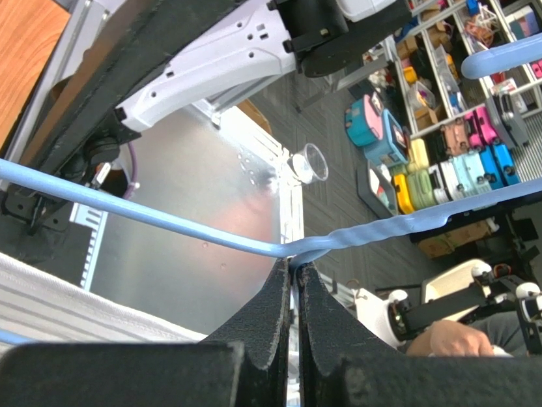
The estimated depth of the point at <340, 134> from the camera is twelve feet.
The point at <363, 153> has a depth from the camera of thirteen feet.
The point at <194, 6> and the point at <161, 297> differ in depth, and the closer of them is the point at <194, 6>.
